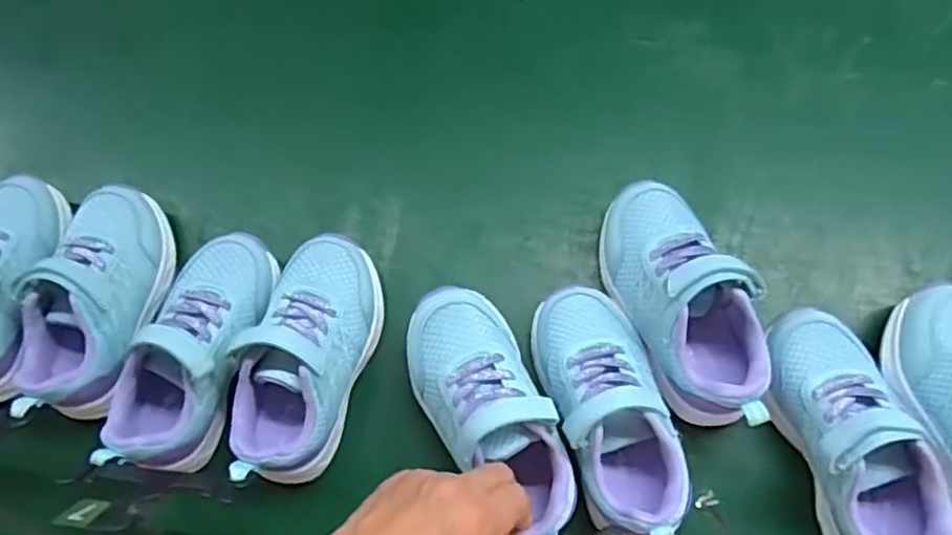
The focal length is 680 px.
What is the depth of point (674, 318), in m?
0.405
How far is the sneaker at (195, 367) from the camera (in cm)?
45.4
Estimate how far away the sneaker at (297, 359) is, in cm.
44.9
